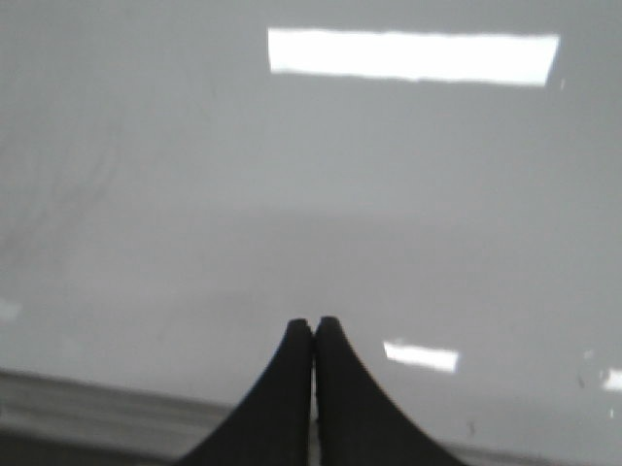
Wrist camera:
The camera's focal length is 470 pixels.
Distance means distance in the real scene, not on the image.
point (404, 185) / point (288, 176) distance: 4 cm
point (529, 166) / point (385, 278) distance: 7 cm
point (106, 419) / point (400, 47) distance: 17 cm
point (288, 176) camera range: 18 cm
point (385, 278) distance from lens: 17 cm
